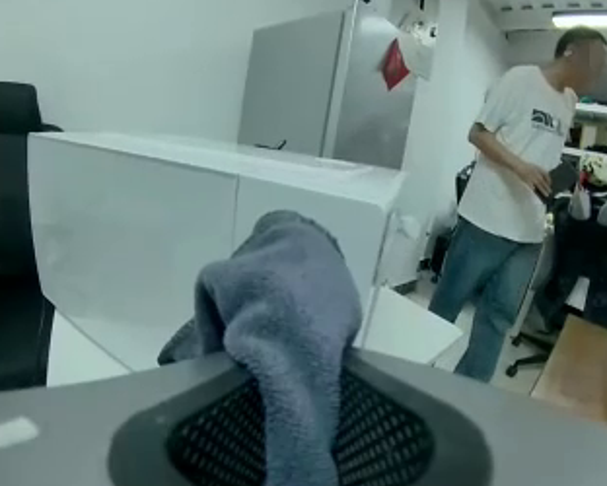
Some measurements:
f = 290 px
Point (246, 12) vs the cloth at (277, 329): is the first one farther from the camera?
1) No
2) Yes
2
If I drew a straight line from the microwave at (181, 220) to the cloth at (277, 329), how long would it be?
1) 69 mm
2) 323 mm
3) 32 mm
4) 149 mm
4
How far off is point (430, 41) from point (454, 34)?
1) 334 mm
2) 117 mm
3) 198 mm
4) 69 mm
1
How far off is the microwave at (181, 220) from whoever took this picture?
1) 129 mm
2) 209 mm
2
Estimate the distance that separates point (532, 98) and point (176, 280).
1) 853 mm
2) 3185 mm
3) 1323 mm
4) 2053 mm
3
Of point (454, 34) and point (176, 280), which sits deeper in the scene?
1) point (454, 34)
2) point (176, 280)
1
